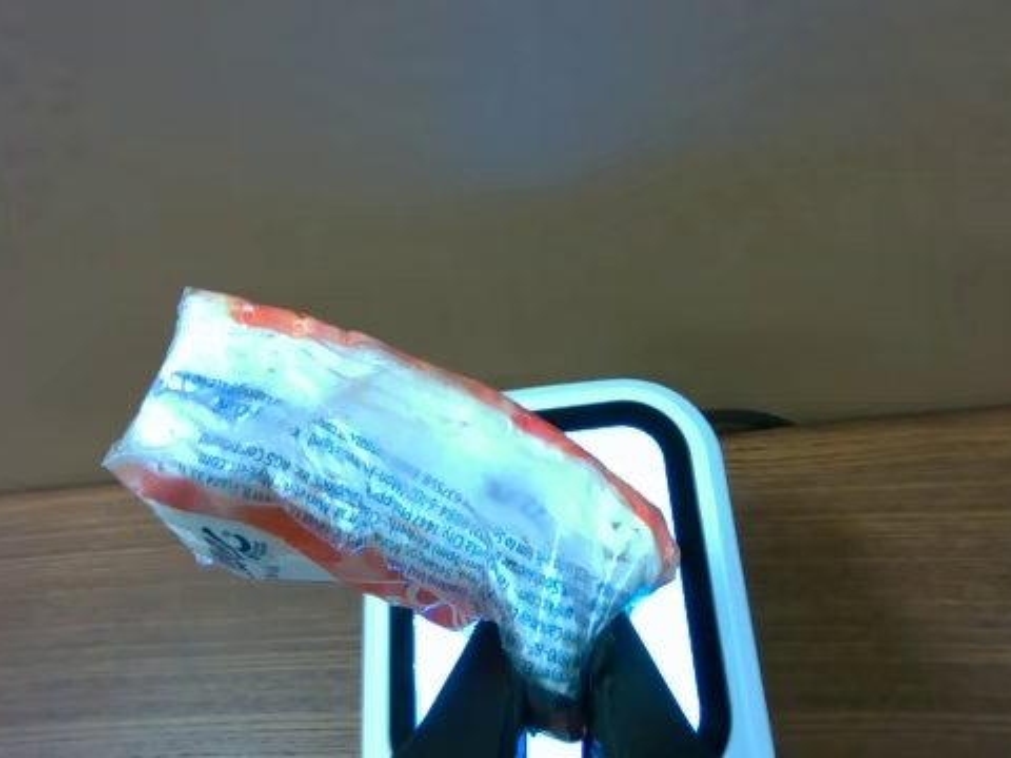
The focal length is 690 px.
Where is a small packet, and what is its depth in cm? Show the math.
Position in the image: (333, 464)
Edge pixels: (147, 395), (651, 589)
Size in pixels = √((651 − 147)² + (589 − 395)²) = 540 px
Actual size ≈ 6.8 cm
Depth = focal length × actual size ÷ size in pixels = 690 × 6.8 ÷ 540 = 8.7 cm
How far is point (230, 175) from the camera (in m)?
0.187
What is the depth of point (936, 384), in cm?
25.4
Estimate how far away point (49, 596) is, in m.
0.271
